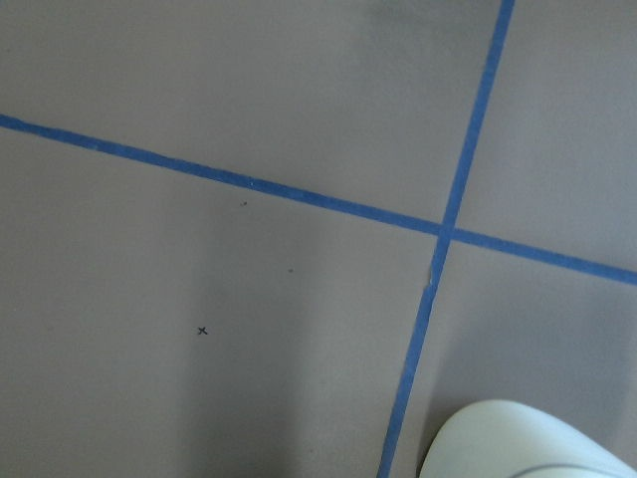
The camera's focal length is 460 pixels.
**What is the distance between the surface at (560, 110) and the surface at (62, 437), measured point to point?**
About 471 millimeters, straight-line.

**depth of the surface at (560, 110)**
Maybe 351 millimeters.

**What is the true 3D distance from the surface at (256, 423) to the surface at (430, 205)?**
Around 220 millimeters, point to point.

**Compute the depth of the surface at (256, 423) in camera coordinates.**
About 365 millimeters.

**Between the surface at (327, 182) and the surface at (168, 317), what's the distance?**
About 165 millimeters apart.

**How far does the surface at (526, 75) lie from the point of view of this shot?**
Roughly 353 millimeters from the viewpoint.

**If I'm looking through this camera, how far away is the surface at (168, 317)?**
Approximately 366 millimeters.

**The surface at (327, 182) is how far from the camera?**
Roughly 359 millimeters.

